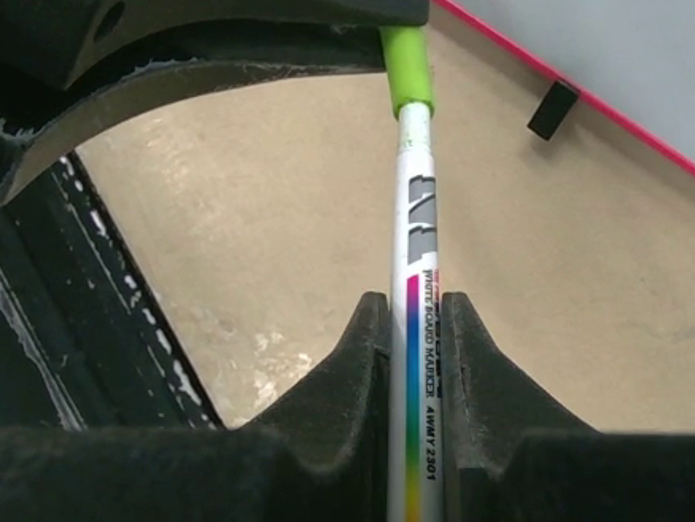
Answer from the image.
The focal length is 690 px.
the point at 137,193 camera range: 37.8 cm
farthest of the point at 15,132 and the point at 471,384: the point at 15,132
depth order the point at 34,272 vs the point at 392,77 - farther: the point at 34,272
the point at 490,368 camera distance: 9.9 cm
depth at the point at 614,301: 34.0 cm
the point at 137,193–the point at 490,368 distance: 31.2 cm
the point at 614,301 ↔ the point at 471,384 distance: 27.5 cm
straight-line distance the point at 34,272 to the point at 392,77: 27.3 cm
